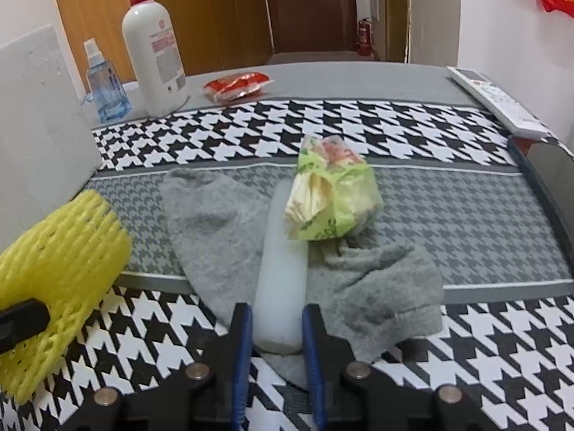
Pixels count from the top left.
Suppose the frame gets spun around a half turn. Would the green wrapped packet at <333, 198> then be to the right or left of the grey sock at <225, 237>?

left

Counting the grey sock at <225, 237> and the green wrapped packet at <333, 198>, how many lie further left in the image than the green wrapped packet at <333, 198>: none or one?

one

